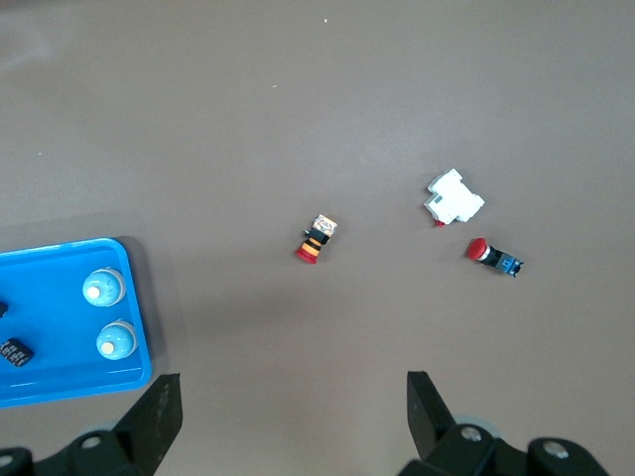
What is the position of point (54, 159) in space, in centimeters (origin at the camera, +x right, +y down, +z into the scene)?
(-44.2, -13.4, 63.3)

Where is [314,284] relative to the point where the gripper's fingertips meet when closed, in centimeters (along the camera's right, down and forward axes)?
(0.1, 1.5, 48.4)

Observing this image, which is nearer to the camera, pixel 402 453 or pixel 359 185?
pixel 359 185

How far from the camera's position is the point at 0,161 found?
0.64m

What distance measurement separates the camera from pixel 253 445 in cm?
68.9

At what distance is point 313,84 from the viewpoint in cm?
60.7

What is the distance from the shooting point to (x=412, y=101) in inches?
23.87

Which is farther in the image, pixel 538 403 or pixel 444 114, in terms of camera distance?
pixel 538 403

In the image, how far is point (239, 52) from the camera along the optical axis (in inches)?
23.77

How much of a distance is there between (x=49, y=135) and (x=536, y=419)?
0.96 meters

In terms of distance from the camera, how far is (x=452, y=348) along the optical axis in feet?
2.15

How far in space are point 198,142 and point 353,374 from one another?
471 mm

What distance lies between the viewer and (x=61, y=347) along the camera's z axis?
671 millimetres

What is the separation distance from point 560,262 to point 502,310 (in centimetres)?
12.3

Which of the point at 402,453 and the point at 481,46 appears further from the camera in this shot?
the point at 402,453

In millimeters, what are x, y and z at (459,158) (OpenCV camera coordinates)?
(225, -131, 615)

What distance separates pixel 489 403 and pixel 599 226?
35.0 cm

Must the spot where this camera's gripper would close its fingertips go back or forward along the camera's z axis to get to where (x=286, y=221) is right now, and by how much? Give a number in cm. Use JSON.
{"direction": "forward", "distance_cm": 47.2}

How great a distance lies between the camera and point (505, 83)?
0.60m

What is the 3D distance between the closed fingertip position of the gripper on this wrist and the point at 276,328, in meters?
0.51

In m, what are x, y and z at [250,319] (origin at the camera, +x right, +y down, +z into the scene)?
(-0.119, 0.138, 0.658)

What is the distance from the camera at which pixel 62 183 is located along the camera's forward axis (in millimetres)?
638

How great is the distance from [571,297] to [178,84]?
0.74m

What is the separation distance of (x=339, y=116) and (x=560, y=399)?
61.4 cm

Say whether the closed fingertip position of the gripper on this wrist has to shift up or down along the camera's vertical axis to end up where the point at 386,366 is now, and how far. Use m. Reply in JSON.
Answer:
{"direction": "down", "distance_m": 0.160}
